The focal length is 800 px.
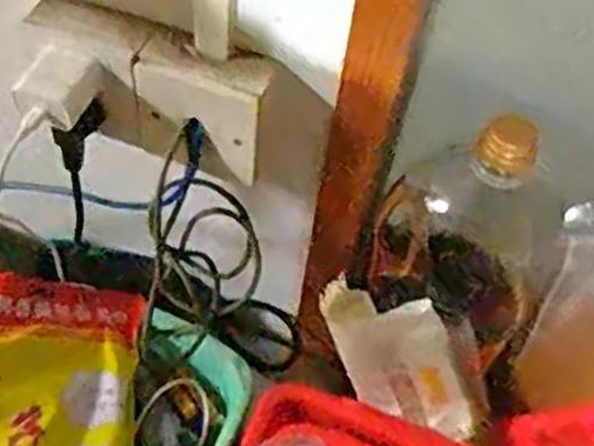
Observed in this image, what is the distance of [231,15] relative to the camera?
474 mm

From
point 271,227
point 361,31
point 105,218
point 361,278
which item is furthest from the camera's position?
point 105,218

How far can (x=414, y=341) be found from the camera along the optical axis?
1.902 feet

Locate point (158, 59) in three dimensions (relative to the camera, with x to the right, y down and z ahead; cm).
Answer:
(-8.7, -10.3, 48.9)

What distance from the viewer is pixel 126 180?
0.810m

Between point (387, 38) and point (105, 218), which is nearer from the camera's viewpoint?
point (387, 38)

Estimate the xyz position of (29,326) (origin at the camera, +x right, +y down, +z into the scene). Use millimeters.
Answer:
(-211, 82, 620)

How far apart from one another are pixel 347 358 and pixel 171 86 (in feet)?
0.782

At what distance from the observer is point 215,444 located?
2.143ft

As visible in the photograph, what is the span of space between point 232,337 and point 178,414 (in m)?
0.092

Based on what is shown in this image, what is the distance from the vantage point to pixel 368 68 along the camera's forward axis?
0.493 metres

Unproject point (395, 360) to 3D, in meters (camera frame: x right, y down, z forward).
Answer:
(0.069, 0.097, 0.596)

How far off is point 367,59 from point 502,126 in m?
0.092

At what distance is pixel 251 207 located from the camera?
0.625 meters

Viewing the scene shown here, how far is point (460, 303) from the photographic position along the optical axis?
1.845 ft

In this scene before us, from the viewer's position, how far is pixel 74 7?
0.512 metres

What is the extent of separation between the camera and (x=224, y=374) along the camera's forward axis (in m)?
0.661

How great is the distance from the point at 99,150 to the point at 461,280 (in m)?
0.396

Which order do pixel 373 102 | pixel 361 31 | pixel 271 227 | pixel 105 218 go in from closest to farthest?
pixel 361 31 < pixel 373 102 < pixel 271 227 < pixel 105 218

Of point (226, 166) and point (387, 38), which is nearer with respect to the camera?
point (387, 38)

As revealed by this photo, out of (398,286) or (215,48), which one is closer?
(215,48)

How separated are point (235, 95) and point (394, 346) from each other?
21.6 centimetres

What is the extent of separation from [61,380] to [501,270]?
0.338m
